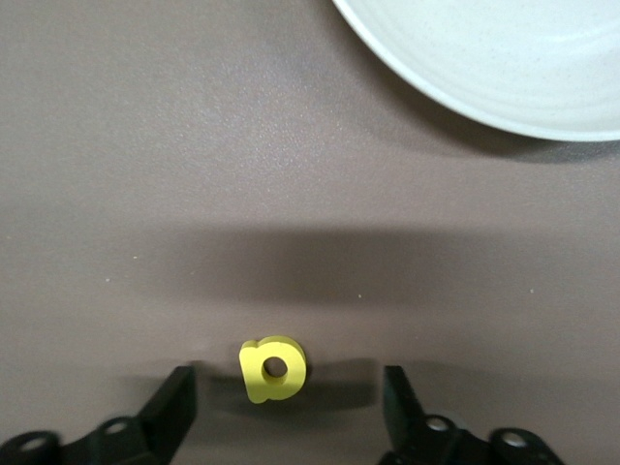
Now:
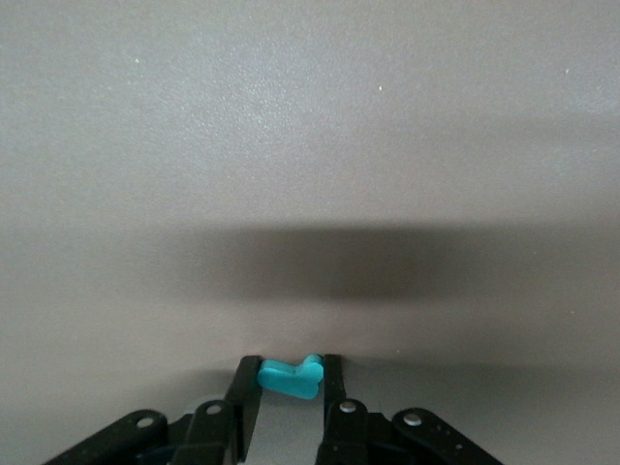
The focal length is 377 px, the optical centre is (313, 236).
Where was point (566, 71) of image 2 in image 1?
[530, 290]
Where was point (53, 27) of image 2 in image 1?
[60, 223]
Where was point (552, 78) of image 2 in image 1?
[517, 296]
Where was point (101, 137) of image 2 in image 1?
[95, 321]
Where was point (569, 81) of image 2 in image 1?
[532, 299]
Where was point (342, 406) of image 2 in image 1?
on the gripper
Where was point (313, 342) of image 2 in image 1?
out of view
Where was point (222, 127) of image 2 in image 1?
[209, 321]
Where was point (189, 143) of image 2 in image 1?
[178, 333]
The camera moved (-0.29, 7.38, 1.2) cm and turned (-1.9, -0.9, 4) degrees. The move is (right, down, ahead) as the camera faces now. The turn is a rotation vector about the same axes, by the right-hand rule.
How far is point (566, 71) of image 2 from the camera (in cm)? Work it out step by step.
Match in image 1: (530, 290)
Lens distortion: small
Corrected for the turn = (530, 290) rotated by (1.9, 0.9, -4) degrees = (540, 262)
Disparity in y = 262 − 71 = 191 px
Pixels from centre = 262 − 236 = 26 px
Depth = (focal length × move down − pixels from centre × move ahead) / disparity = (377 × 7.38 − 26 × 1.2) / 191 = (2782.26 − 31.2) / 191 = 2751.06 / 191 = 14.4 cm
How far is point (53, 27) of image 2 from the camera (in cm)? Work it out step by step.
Match in image 1: (60, 223)
Lens distortion: small
Corrected for the turn = (60, 223) rotated by (1.9, 0.9, -4) degrees = (68, 228)
Disparity in y = 228 − 27 = 201 px
Pixels from centre = 228 − 236 = -8 px
Depth = (focal length × move down − pixels from centre × move ahead) / disparity = (377 × 7.38 − (-8) × 1.2) / 201 = (2782.26 − (-9.6)) / 201 = 2791.86 / 201 = 13.9 cm
